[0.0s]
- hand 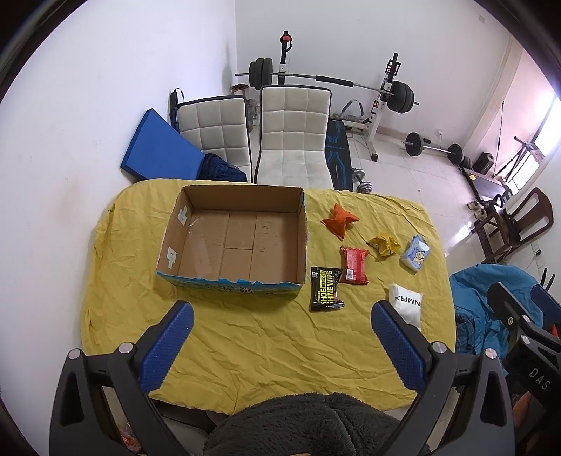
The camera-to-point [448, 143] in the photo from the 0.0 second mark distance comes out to 1.97 meters.
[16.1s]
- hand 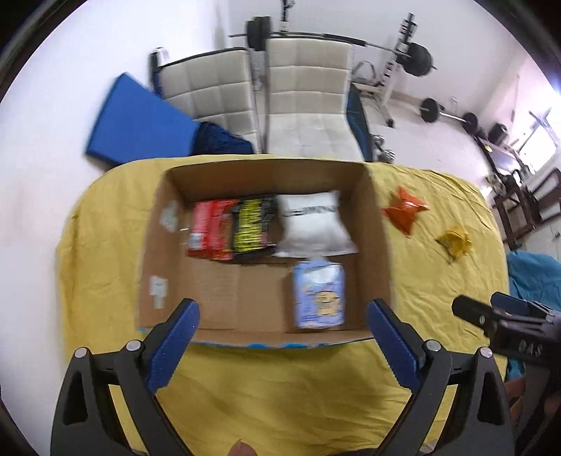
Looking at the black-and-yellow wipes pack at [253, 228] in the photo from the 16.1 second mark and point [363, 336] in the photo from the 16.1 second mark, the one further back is the black-and-yellow wipes pack at [253, 228] in the photo from the 16.1 second mark.
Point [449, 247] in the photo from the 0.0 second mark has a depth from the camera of 1.42 meters.
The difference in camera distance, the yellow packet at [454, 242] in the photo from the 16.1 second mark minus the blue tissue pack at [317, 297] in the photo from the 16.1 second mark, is 0.06 meters.
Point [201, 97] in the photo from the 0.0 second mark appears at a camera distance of 1.12 meters.
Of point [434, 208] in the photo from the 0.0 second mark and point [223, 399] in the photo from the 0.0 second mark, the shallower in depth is point [223, 399] in the photo from the 0.0 second mark.
